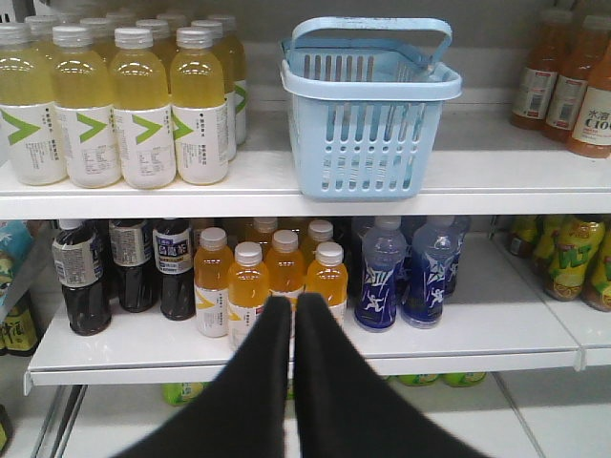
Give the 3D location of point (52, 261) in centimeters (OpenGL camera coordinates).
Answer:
(-48.9, -10.6, -96.1)

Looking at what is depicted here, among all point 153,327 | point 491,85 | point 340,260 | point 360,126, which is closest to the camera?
point 360,126

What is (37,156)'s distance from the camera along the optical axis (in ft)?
1.83

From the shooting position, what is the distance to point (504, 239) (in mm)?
1050

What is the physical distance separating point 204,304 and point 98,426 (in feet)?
1.28

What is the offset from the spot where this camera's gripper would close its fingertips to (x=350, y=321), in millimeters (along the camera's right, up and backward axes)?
(97, -164, -698)

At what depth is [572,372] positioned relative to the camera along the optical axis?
1.06 meters

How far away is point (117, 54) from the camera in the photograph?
20.51 inches

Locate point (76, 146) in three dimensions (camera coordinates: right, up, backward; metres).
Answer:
(-0.250, 0.073, -0.545)

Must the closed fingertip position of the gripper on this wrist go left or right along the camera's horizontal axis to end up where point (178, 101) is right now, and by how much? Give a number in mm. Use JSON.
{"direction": "left", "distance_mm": 136}

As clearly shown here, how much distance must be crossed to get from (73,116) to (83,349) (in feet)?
1.29

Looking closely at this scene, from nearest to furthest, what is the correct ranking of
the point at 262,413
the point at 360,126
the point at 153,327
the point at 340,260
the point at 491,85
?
the point at 262,413, the point at 360,126, the point at 340,260, the point at 153,327, the point at 491,85

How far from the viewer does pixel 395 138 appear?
532 mm

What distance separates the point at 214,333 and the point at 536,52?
28.21 inches

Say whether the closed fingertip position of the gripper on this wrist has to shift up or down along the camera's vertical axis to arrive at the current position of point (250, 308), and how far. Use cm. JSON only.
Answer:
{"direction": "down", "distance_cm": 11.5}

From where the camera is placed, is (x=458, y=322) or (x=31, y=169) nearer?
(x=31, y=169)

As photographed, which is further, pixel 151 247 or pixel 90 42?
pixel 151 247

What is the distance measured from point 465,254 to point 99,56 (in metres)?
0.80

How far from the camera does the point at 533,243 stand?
3.209 feet

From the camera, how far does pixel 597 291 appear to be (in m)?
0.86

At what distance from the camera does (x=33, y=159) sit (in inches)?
21.99

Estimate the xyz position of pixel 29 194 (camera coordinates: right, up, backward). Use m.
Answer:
(-0.317, 0.019, -0.568)

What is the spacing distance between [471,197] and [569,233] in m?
0.34

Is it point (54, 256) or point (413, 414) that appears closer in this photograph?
point (413, 414)

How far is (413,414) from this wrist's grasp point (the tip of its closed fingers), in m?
0.05

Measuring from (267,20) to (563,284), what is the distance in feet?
2.37

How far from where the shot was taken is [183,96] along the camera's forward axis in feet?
1.79
